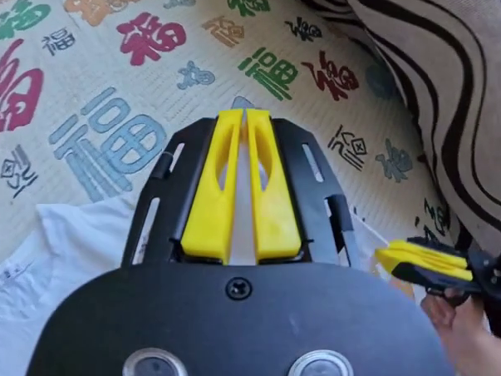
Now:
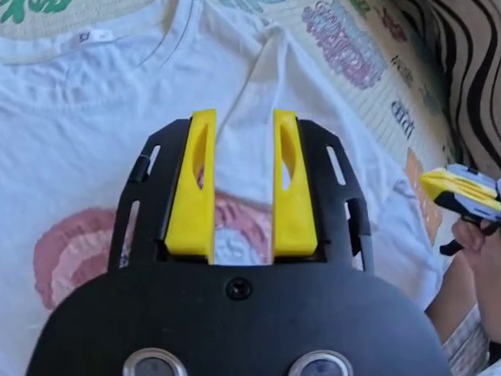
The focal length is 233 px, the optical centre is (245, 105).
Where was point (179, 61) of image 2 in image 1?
[73, 276]
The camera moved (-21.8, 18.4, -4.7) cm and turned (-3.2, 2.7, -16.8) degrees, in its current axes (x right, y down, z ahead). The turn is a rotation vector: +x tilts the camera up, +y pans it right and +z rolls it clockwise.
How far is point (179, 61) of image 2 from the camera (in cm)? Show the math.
Match in image 1: (73, 276)
Lens distortion: too large to triangulate
Depth by eye ≈ 24.1 cm
